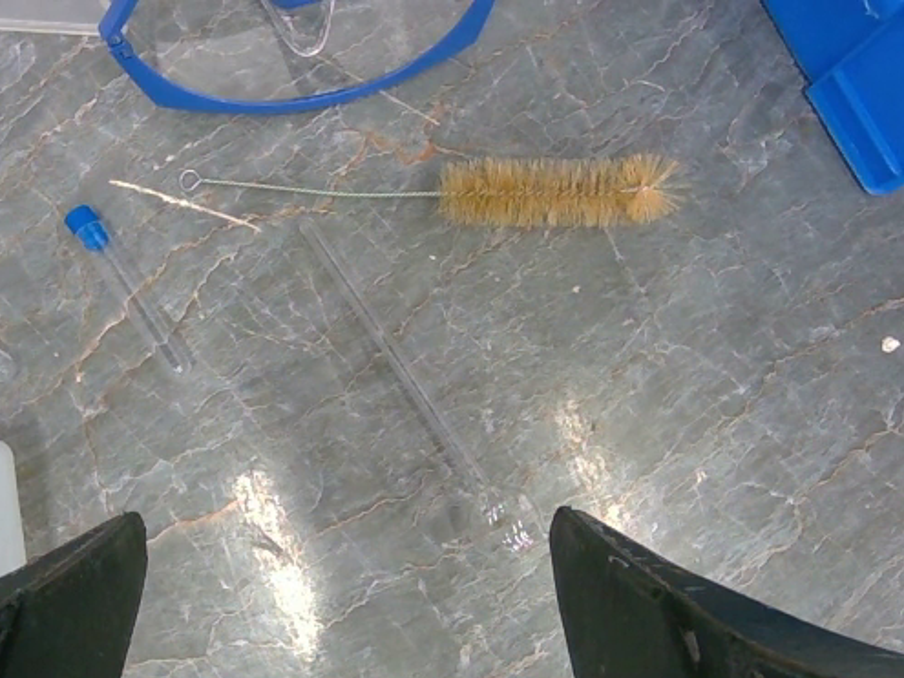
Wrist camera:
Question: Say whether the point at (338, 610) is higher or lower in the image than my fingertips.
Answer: lower

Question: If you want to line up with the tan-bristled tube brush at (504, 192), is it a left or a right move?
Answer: right

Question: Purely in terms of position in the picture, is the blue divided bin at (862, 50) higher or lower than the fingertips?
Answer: higher

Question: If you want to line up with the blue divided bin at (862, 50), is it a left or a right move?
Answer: right

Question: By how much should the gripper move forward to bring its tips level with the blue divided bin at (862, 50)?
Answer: 0.20 m

